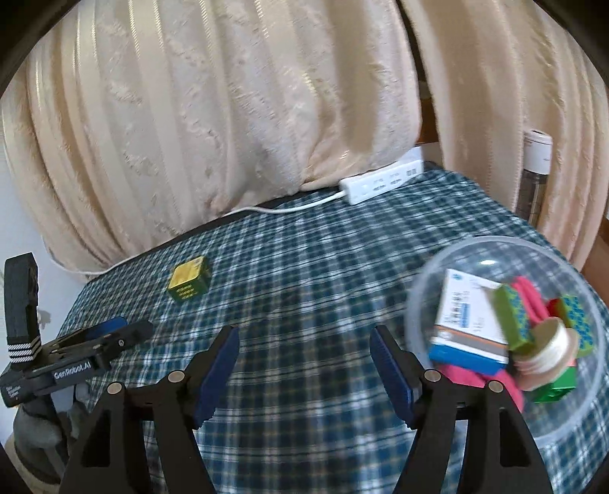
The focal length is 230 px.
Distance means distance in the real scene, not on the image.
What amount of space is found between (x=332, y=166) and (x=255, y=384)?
418 mm

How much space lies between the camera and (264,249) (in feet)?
1.249

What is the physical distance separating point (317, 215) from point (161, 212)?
0.401 m

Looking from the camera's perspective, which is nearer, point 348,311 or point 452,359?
point 452,359

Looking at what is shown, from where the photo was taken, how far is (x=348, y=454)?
132mm

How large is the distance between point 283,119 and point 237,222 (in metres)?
0.246

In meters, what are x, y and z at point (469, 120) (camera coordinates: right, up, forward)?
(0.373, 0.337, 0.357)

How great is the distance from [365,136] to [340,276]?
260mm

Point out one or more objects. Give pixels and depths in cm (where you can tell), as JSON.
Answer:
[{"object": "tape roll", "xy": [549, 354]}, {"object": "clear plastic bowl", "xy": [450, 266]}, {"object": "tall white-capped cylinder", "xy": [535, 173]}, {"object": "white power strip", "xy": [381, 180], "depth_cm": 40.4}]

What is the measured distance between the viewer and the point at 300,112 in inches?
14.25

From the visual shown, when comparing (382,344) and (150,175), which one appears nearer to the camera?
(382,344)

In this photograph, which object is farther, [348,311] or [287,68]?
[287,68]

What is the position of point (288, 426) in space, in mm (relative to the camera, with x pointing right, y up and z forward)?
(-15, -133, 163)

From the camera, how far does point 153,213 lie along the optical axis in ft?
1.638

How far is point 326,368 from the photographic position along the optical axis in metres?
0.198

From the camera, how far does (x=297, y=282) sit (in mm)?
297

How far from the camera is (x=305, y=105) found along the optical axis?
0.357 meters

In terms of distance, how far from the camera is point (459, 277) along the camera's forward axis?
0.195 meters
